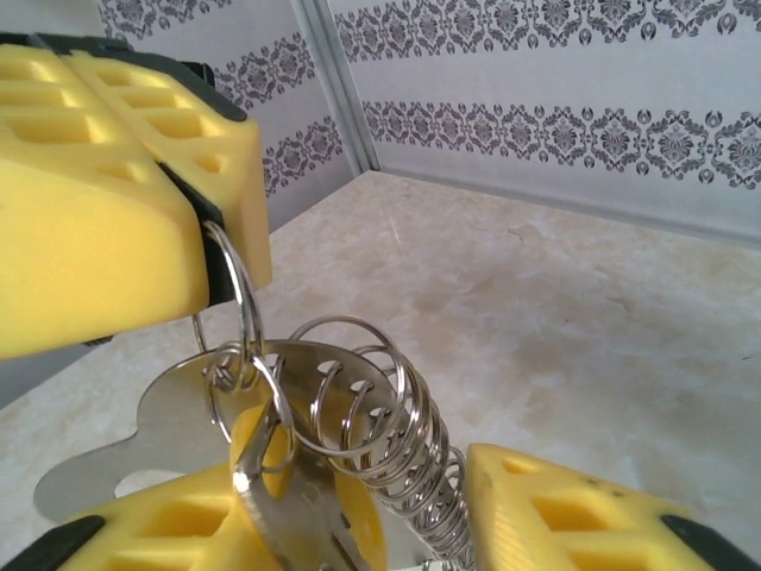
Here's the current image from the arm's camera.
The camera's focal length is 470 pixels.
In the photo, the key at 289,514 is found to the left of the gripper.
